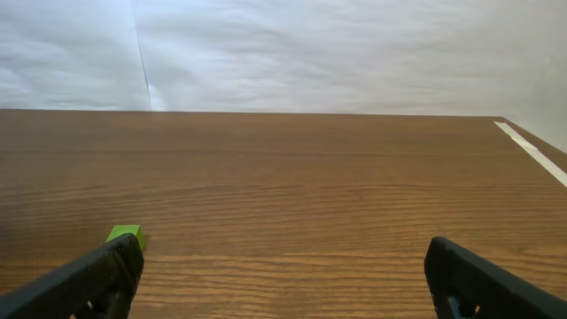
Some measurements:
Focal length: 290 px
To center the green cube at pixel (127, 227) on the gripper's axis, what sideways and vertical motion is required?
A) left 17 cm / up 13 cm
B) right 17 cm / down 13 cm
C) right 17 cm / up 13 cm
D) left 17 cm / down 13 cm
D) left 17 cm / down 13 cm
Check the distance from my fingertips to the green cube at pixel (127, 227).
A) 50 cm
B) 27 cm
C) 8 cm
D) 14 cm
B) 27 cm
